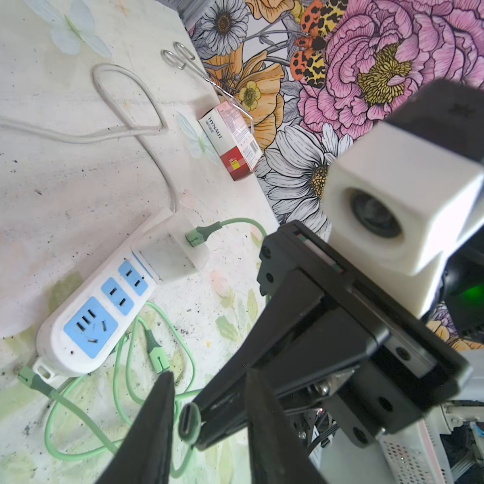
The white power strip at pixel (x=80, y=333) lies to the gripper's left.
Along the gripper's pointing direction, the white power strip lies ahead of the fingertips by 9.5cm.
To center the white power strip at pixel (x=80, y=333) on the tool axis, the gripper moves 10.4cm to the left and 7.4cm down.
